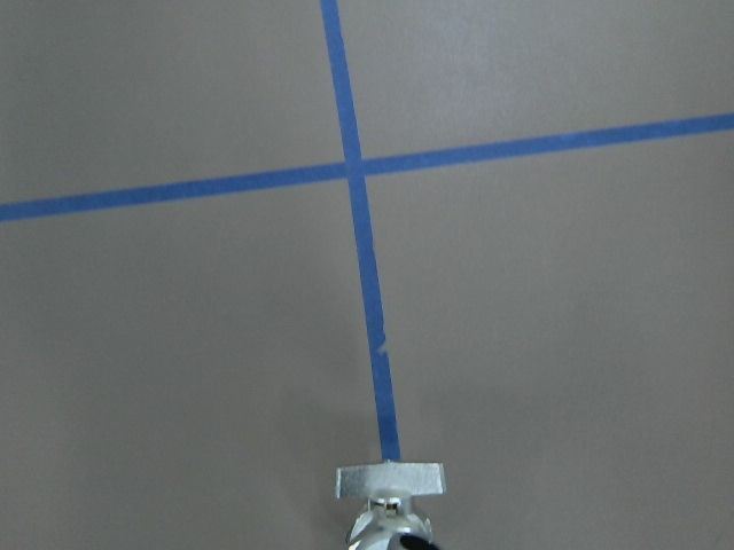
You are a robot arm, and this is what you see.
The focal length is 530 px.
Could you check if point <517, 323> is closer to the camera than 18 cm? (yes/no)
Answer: no
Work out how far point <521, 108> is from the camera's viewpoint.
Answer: 31.3 cm
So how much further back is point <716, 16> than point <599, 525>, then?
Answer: 4.6 cm
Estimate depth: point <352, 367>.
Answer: 28.9 cm
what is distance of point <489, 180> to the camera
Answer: 30.6 cm
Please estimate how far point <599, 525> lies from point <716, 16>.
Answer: 31.0 cm
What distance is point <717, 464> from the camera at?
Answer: 28.3 cm
